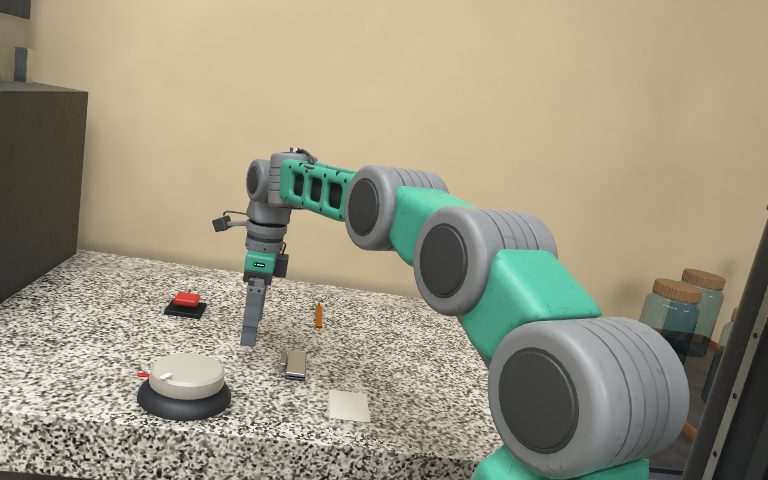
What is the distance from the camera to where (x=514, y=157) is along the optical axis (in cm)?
155.4

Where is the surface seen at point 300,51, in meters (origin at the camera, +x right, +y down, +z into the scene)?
(-0.200, -0.453, 1.437)

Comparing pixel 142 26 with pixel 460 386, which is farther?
pixel 142 26

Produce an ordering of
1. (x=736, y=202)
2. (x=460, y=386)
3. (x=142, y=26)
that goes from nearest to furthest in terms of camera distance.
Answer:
(x=460, y=386) < (x=142, y=26) < (x=736, y=202)

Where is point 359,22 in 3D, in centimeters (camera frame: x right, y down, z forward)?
(-5.9, -52.2, 143.6)

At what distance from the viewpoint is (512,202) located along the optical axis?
1583mm

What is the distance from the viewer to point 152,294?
1262 millimetres

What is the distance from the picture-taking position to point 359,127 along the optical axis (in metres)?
1.49

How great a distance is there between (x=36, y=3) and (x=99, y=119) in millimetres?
280

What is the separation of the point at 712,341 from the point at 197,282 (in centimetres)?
136.6

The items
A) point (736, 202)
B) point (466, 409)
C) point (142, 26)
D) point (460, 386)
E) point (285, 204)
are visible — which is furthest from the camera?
point (736, 202)

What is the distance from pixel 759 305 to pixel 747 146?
1.29m

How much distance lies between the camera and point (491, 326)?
1.666 ft

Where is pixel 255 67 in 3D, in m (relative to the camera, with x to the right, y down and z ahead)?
(-0.308, -0.414, 1.435)

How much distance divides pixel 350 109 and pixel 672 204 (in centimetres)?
91.1

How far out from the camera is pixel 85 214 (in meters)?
1.47

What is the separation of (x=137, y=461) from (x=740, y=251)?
5.322 feet

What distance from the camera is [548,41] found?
149.3cm

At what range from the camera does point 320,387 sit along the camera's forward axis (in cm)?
100.0

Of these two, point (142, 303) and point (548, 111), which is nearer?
point (142, 303)

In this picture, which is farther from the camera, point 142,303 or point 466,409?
point 142,303

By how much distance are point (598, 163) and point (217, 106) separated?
986 millimetres

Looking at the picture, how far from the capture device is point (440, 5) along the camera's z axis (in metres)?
1.45
